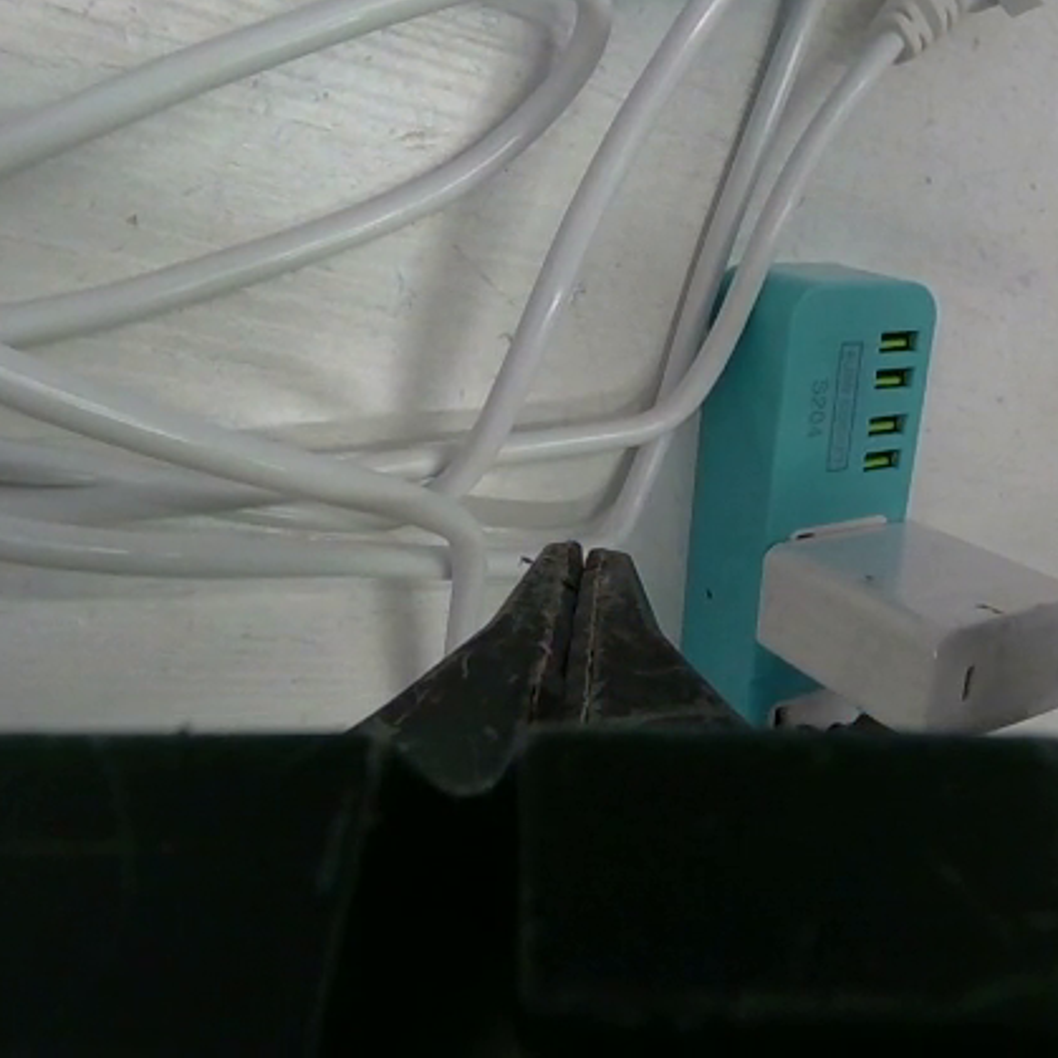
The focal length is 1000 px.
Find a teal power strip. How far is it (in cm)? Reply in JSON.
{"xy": [809, 425], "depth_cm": 24.0}
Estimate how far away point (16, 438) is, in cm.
18.2
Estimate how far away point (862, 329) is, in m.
0.240
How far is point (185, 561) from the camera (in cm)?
20.2
